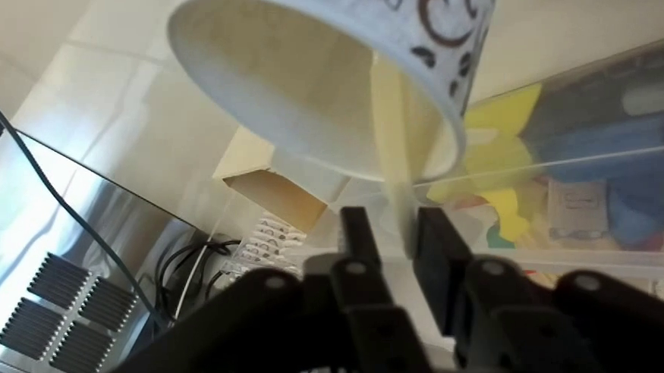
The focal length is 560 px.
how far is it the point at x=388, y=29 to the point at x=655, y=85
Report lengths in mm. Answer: about 169 mm
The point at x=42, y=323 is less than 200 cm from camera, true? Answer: yes
